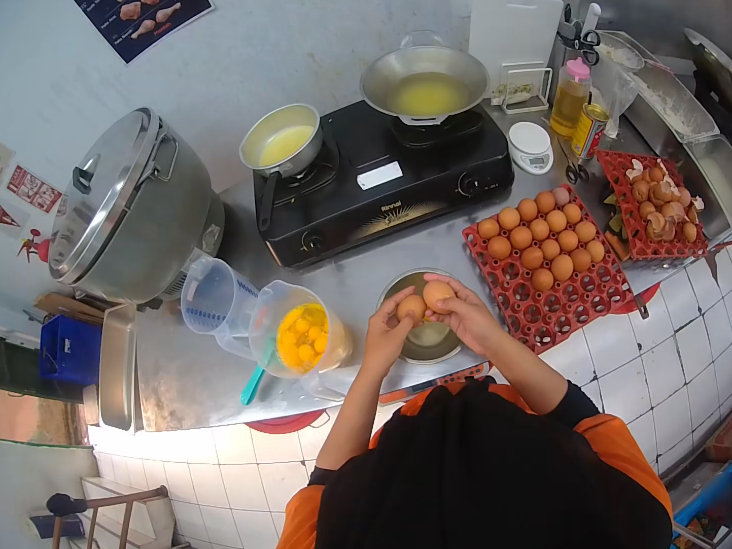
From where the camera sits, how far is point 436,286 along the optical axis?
1.544 feet

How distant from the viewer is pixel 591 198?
0.603 meters

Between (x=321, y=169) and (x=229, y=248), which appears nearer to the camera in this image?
(x=321, y=169)

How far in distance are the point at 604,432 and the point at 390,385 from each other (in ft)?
1.505

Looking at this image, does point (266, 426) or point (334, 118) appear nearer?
point (334, 118)

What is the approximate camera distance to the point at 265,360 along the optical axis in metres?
0.591

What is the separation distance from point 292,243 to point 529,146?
0.617 meters

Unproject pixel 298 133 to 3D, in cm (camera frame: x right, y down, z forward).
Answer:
(-16.5, -34.1, 68.9)

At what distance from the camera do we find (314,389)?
18.28 inches

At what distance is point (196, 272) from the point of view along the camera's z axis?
1.948 ft

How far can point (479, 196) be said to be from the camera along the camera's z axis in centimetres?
62.7

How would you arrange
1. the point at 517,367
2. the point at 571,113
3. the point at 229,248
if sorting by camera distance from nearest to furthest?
the point at 517,367 → the point at 571,113 → the point at 229,248

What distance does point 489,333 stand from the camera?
1.351 feet

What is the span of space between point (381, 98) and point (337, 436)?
671mm

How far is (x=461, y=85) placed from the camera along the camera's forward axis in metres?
0.599

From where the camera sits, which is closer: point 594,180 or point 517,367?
point 517,367

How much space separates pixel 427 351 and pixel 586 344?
1116 mm

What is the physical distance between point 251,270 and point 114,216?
0.513 m

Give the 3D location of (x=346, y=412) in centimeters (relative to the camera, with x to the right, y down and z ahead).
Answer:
(-2.9, 20.5, 43.2)

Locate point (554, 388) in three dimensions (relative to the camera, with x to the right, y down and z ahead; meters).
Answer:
(0.267, 0.160, 0.359)

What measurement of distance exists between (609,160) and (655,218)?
0.633ft

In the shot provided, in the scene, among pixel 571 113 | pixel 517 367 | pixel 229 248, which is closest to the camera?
pixel 517 367

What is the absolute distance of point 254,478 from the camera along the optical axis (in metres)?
1.397
